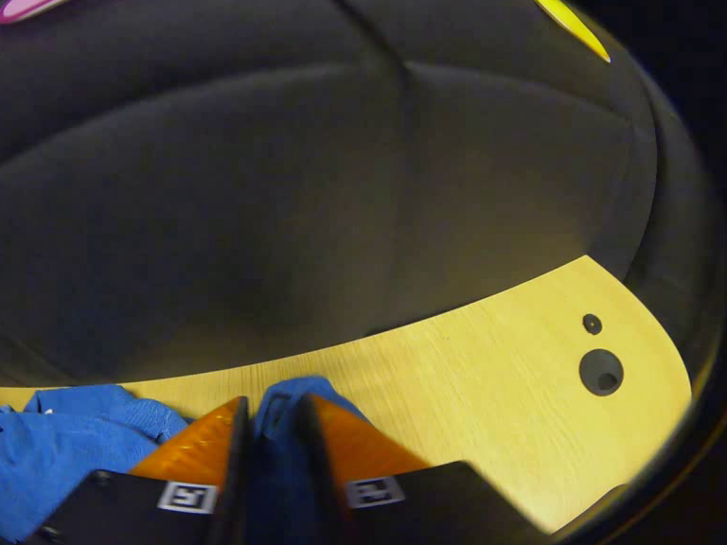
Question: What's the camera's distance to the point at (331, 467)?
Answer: Its depth is about 8.1 centimeters.

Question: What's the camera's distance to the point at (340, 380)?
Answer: Its depth is about 21.5 centimeters.

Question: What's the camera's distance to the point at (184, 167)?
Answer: Its depth is about 10.8 centimeters.

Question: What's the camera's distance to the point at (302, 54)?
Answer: Its depth is about 9.3 centimeters.

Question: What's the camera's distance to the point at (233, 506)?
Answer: Its depth is about 5.3 centimeters.

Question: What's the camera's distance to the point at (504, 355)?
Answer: Its depth is about 22.5 centimeters.

